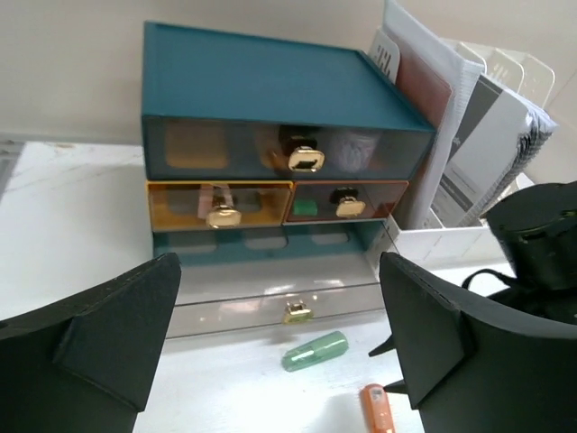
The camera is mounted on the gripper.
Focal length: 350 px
**Question:** Check the length of the small gold knob at column 223, row 216.
**Answer:** 0.04 meters

**Question:** Measured side to side, is the small gold knob at column 223, row 216 larger than 0.04 meters? (Y/N)
**Answer:** N

**Question:** How far away from the viewer does the small gold knob at column 223, row 216 sit?
**Answer:** 0.40 meters

**Question:** What is the distance between the camera and the teal drawer box at column 239, row 107?
**Answer:** 0.36 meters

